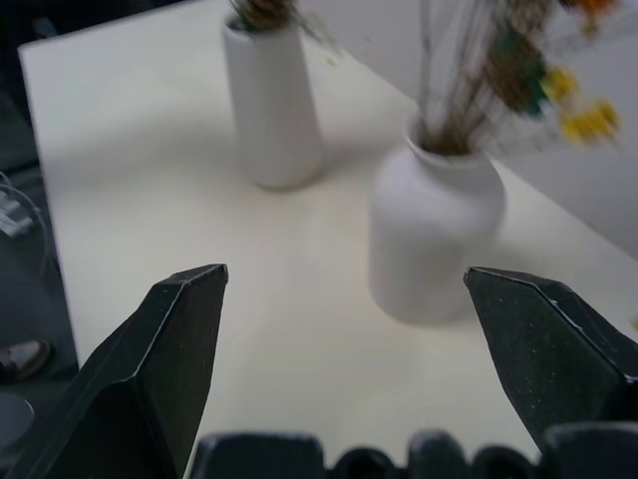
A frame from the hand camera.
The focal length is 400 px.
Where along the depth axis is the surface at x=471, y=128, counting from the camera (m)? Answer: Estimated at 0.189 m.
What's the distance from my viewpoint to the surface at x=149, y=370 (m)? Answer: It's about 0.059 m away.
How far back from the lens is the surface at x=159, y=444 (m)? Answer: Its depth is about 0.063 m.
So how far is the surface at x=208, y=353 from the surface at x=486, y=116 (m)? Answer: 0.163 m or so.
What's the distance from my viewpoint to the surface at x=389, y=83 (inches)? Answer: About 18.0 in from the camera.
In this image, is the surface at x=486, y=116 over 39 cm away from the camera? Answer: No
